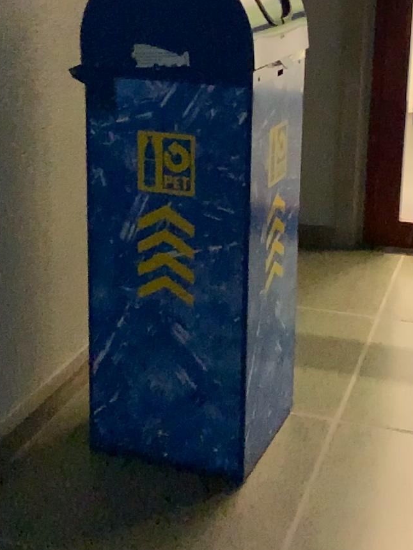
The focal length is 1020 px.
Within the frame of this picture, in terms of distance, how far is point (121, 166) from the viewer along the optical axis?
2078mm

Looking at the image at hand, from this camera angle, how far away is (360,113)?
11.7 feet

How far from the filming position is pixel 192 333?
212 centimetres

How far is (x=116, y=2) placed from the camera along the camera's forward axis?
6.42 ft

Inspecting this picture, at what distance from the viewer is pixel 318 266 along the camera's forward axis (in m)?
3.51

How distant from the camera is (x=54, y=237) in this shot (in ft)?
7.78

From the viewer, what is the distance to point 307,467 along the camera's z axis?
2266 millimetres

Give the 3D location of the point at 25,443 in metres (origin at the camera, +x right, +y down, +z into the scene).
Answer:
(-0.40, 0.37, 2.32)

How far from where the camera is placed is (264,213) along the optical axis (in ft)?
7.27

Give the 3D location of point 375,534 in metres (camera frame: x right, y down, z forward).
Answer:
(0.33, 0.50, 2.03)

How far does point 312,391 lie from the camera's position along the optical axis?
2.60m
